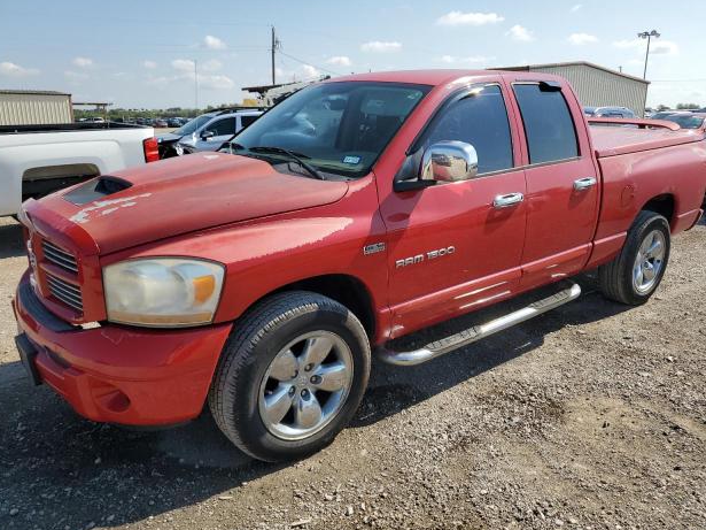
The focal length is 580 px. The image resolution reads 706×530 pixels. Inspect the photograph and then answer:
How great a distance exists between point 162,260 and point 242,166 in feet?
3.13

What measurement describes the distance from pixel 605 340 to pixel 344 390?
2.41 m

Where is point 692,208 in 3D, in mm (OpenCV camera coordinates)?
(3144, -520, 5379)

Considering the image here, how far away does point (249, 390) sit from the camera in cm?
260

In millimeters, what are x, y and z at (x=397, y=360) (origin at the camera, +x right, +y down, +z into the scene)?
(244, 518, 3173)

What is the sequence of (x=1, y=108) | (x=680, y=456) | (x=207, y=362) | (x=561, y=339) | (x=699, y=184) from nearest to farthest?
(x=207, y=362), (x=680, y=456), (x=561, y=339), (x=699, y=184), (x=1, y=108)

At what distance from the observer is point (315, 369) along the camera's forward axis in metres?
2.89

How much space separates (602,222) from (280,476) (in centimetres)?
300

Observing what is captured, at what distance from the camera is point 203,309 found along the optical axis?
8.02 feet

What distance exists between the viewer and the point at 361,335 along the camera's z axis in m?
2.95

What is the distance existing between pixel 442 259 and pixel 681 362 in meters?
2.06

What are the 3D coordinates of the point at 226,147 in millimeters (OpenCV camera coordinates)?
(-831, -771, 3854)

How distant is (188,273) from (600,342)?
129 inches

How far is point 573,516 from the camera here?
2.57 metres

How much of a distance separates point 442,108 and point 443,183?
0.46m

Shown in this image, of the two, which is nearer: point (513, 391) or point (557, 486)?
point (557, 486)

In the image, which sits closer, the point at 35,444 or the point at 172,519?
the point at 172,519

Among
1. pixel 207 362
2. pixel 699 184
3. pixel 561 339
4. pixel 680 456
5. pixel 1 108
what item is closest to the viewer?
pixel 207 362

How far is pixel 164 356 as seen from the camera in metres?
2.38

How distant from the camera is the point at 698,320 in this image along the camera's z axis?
4.79 m

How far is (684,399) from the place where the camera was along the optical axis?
11.7 ft

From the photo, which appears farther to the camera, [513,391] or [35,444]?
[513,391]

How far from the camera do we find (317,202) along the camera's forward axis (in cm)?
282
